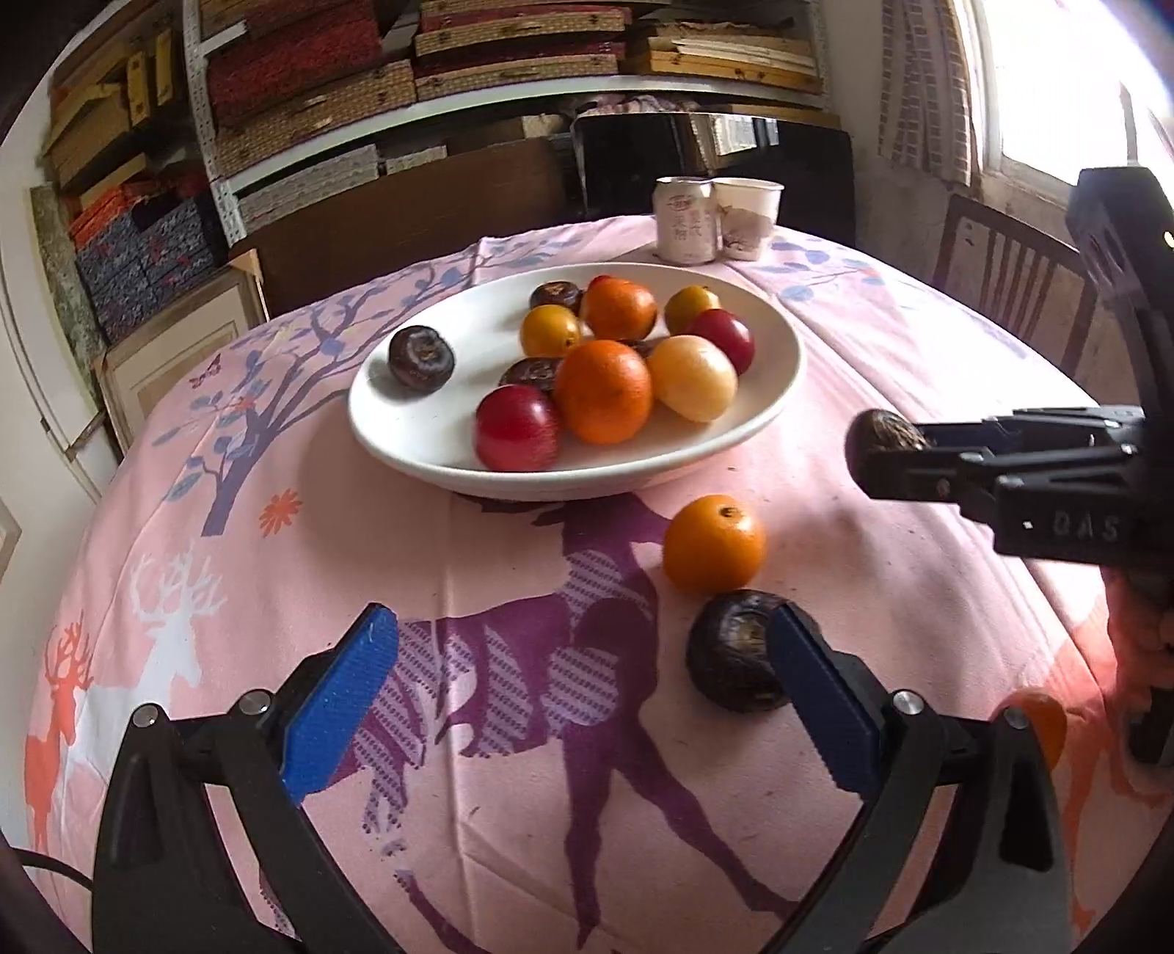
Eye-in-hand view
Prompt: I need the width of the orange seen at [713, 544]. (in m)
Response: I'd put it at 0.035 meters.

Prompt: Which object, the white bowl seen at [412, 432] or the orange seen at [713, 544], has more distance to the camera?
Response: The white bowl is the more distant one.

